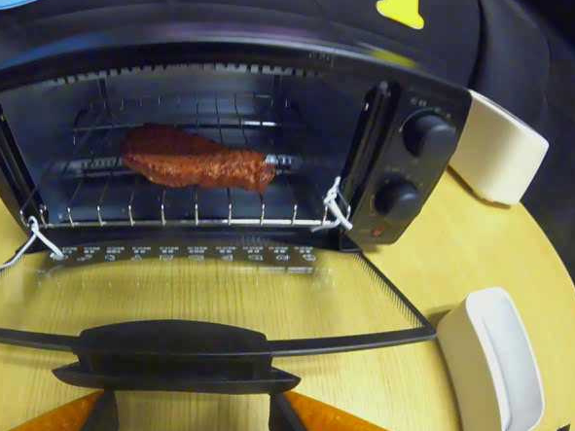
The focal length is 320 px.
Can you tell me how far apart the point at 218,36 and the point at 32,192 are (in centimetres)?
17.5

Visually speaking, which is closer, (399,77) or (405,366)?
(399,77)

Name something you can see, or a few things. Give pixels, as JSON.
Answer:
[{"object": "rack", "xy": [182, 200]}, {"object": "oven", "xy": [211, 142]}, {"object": "dish", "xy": [493, 361]}, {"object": "door handle", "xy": [174, 356]}]

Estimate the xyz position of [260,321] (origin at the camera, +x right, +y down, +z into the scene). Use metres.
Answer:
(-0.017, 0.084, 0.211)

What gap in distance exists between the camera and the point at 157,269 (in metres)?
0.228

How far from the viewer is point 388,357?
0.212 meters

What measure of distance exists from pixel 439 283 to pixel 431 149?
0.524ft

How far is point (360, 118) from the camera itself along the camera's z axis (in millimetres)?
197

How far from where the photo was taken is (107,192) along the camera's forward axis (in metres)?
0.260

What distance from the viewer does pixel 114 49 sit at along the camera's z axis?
127 mm

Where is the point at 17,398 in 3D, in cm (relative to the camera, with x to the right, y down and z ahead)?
(-17.0, 13.5, 11.7)

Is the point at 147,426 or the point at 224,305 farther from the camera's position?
the point at 224,305

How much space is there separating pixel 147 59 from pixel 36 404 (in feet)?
0.826

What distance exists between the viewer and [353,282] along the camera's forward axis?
0.258 meters

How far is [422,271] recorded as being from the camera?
0.296 m

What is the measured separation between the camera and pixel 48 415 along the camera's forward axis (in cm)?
7.4

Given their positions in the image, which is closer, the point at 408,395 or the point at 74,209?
the point at 408,395

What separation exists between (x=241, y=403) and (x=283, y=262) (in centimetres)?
12.9
